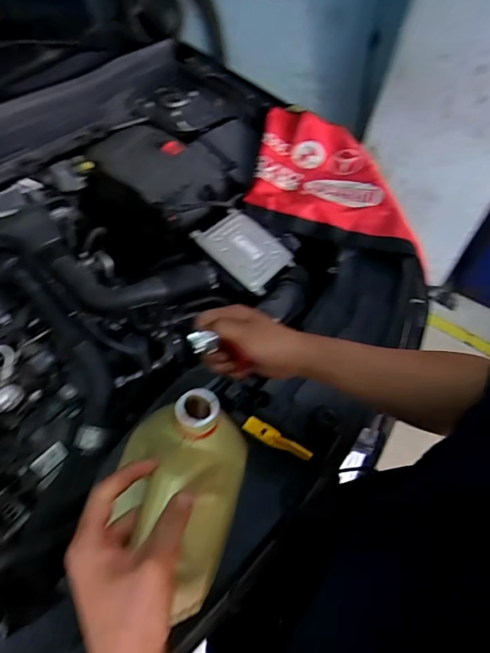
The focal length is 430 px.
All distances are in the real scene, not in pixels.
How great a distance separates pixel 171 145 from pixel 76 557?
971mm

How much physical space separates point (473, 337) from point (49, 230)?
1.851 meters

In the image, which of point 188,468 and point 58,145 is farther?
point 58,145

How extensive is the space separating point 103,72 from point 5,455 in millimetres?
927

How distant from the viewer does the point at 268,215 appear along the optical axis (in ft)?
3.456

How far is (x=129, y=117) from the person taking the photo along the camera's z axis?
45.71 inches

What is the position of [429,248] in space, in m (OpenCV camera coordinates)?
(0.885, -0.374, 2.057)

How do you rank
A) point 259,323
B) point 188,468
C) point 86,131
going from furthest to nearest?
point 86,131, point 259,323, point 188,468

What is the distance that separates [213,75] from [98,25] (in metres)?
0.376

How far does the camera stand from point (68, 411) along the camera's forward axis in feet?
2.595

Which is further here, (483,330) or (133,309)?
(483,330)

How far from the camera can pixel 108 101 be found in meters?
1.108

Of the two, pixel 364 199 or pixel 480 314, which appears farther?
pixel 480 314

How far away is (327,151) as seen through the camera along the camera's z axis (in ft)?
3.741

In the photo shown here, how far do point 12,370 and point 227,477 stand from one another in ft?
1.719

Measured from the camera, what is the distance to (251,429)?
683 millimetres

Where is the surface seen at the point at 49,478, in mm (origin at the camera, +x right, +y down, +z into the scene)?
(-344, 268, 753)

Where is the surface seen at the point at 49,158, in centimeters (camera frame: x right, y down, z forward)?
(-46.1, -39.5, 100.9)

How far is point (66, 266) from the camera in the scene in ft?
2.701

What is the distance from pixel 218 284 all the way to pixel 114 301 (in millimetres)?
247

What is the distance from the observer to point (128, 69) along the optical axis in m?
1.123

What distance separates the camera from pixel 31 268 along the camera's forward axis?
0.804 metres

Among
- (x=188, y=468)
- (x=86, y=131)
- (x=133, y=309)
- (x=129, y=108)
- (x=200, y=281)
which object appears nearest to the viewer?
(x=188, y=468)
